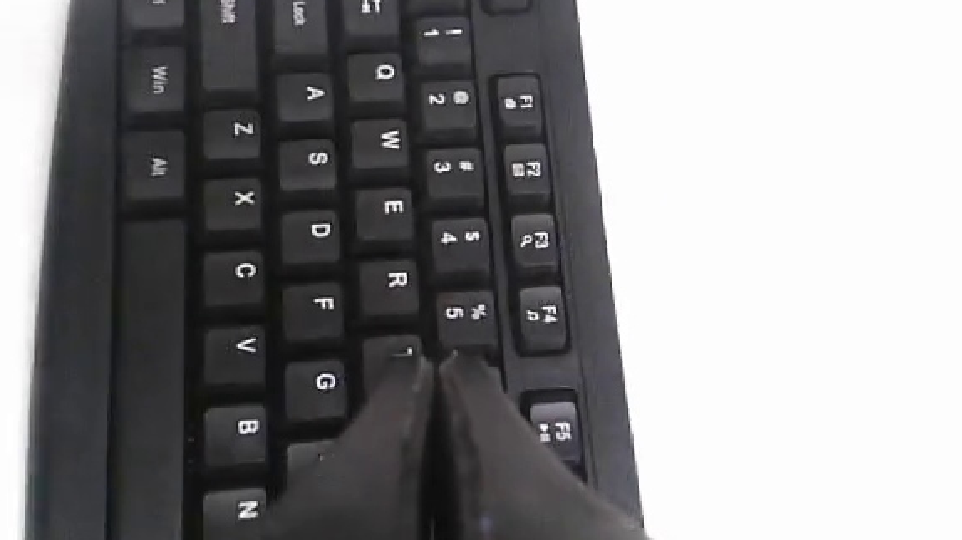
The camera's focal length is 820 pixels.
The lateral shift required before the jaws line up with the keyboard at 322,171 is 2.6cm to the left.
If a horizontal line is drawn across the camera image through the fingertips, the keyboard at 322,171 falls above it.
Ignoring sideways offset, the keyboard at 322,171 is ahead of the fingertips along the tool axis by 10.1cm.
